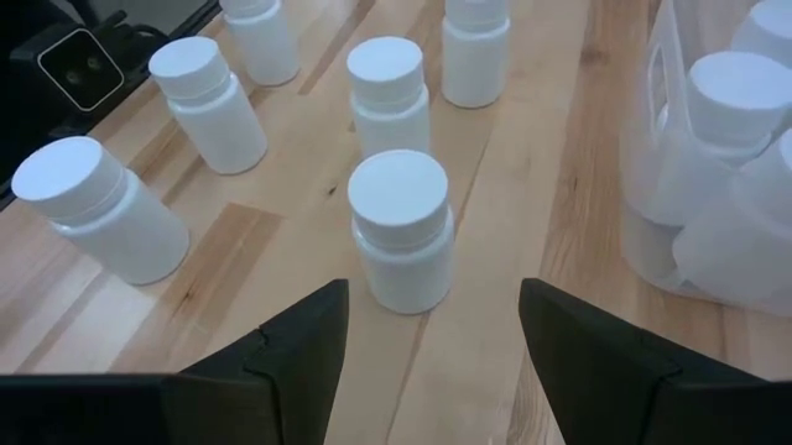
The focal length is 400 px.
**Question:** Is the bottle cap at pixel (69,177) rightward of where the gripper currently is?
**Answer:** no

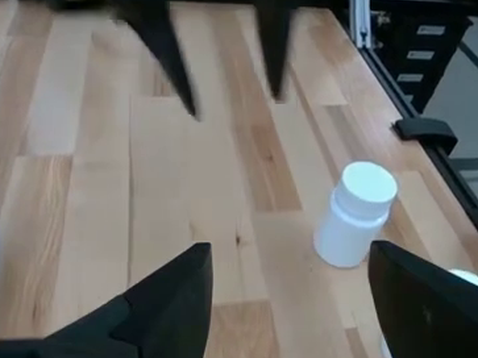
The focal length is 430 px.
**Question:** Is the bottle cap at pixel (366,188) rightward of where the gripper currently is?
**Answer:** yes

